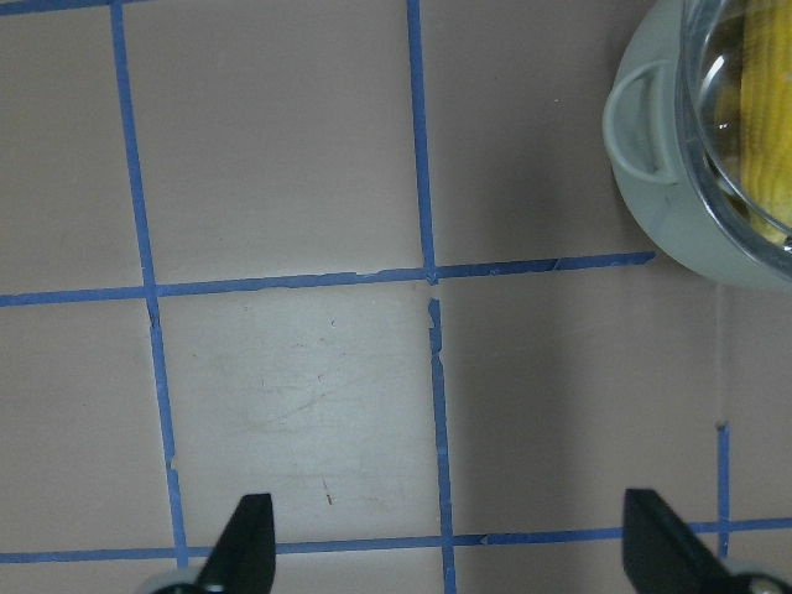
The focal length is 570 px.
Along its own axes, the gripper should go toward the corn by 22.3 cm right and 16.6 cm up.
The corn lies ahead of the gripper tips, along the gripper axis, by 23.3 cm.
